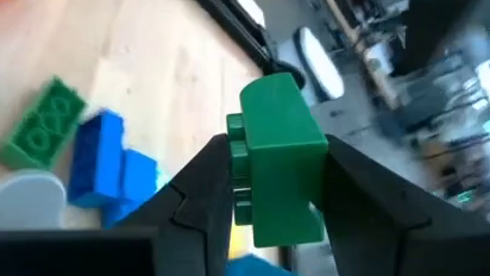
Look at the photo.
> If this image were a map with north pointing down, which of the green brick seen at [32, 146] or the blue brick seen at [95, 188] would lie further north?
The blue brick
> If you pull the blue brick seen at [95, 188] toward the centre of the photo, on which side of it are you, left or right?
Right
